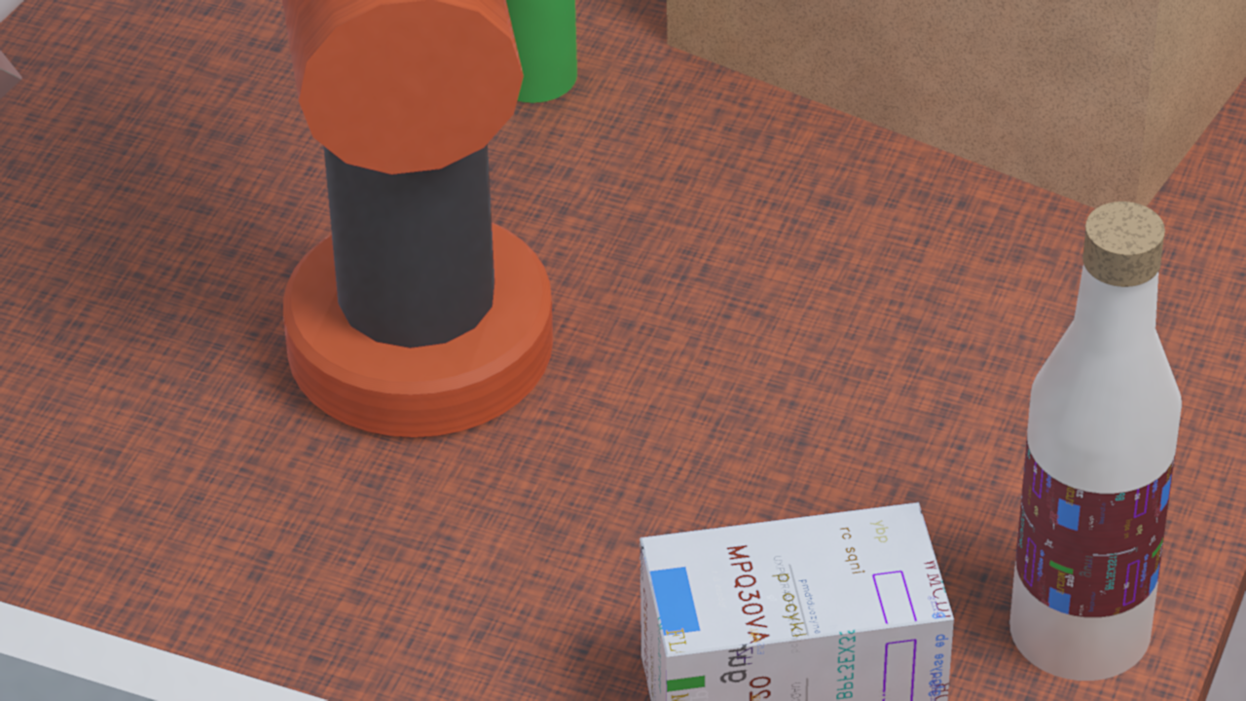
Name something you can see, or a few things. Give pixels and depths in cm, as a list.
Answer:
- bottle (1098,463): 144.6 cm

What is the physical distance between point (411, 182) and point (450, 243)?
4.4 centimetres

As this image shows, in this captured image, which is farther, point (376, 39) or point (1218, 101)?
point (1218, 101)

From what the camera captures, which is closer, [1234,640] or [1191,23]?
[1191,23]

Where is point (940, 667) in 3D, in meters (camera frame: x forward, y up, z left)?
(1.484, -0.129, -0.129)

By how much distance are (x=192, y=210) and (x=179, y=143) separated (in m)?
0.050

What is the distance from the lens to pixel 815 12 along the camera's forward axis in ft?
5.804

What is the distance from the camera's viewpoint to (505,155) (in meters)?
1.782

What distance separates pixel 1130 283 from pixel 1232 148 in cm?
40.1

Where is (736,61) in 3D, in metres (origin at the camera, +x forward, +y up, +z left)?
(1.821, 0.144, -0.057)

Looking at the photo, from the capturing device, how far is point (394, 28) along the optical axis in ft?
4.882

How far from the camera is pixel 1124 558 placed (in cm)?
148.7

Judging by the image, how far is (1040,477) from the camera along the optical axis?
147.2 cm

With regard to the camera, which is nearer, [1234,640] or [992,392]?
[992,392]

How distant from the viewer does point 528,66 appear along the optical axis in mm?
1791

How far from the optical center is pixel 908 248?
68.11 inches

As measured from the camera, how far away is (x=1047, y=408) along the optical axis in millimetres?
1449

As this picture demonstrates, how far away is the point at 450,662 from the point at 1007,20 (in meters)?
0.412
